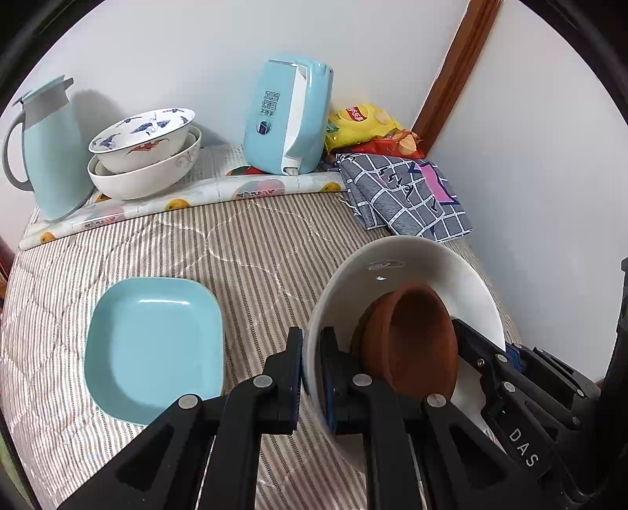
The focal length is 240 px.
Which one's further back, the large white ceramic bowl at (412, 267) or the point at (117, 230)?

I'd go with the point at (117, 230).

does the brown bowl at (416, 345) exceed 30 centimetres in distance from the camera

Nope.

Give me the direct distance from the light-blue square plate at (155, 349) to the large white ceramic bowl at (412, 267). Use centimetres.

About 23.2 centimetres.

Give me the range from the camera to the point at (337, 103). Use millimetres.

Approximately 445 millimetres.

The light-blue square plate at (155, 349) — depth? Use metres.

Looks like 0.191 metres.

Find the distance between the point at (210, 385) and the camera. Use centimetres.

Depth: 18.7 centimetres.

